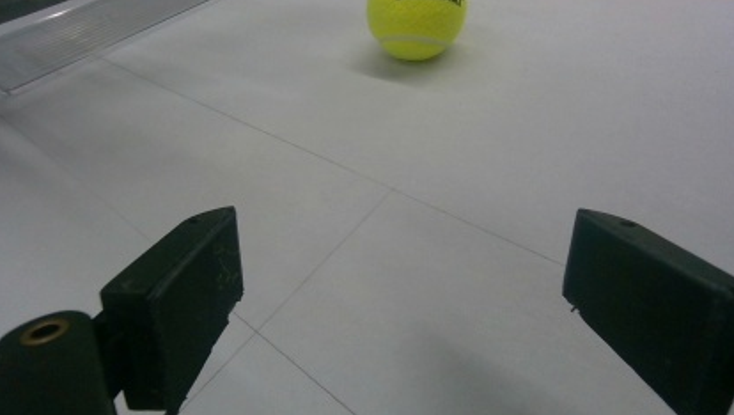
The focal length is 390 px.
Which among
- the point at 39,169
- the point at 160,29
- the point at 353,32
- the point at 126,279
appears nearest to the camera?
the point at 126,279

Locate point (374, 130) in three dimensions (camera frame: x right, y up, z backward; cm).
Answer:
(0.5, 4.6, -23.2)

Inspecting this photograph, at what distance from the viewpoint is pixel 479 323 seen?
5.69 inches

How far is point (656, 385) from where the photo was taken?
7.1 centimetres

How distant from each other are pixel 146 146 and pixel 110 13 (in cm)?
29.3

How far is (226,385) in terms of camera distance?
139mm

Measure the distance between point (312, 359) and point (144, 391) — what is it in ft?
0.276

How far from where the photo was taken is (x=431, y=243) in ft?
0.563

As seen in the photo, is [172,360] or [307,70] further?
[307,70]

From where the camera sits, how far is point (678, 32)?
272 millimetres

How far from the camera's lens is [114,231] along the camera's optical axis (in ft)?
0.652

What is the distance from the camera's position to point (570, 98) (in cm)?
23.2

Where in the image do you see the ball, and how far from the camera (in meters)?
(417,22), 0.241 meters

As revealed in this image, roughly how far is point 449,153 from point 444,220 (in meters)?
0.048

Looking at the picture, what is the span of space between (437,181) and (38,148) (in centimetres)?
27.0

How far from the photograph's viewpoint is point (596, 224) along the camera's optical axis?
0.084m

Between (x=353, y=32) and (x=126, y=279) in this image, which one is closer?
(x=126, y=279)

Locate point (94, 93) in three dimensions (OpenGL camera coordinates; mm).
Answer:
(-219, 92, -307)
